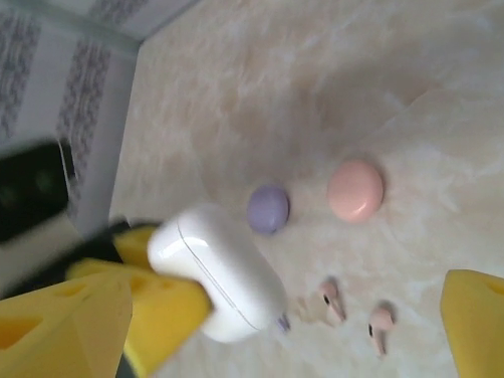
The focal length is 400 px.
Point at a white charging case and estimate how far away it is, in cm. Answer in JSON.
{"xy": [202, 246], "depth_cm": 15.0}
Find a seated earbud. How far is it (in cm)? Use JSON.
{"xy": [381, 322], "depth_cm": 27.7}
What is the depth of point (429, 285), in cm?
26.7
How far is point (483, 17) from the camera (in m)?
0.282
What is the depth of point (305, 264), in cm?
35.1
